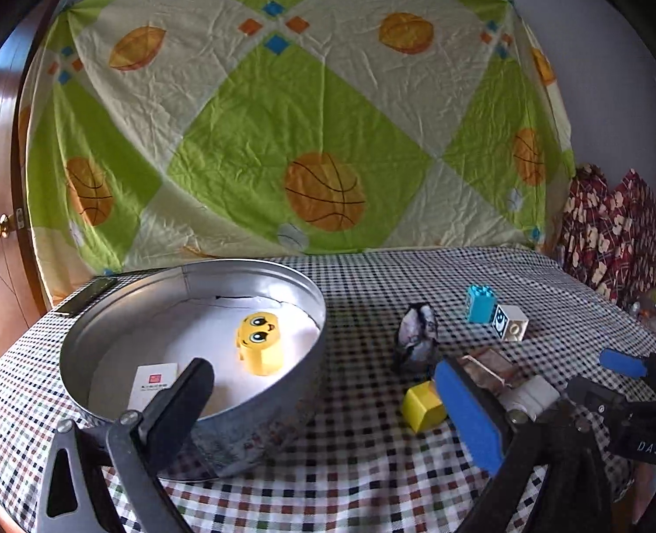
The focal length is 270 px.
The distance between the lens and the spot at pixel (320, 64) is 40.0 cm.
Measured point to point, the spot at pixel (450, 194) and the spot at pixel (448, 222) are 6.7 cm apart.
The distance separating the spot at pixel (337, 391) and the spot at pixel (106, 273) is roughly 58.5 cm.
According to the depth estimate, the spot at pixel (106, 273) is 46.1 cm from the camera.
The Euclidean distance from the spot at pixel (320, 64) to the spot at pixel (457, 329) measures 50.2 cm.
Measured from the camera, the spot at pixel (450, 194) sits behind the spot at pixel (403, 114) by 7.9 cm.
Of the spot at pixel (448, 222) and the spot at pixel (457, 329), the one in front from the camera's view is the spot at pixel (457, 329).
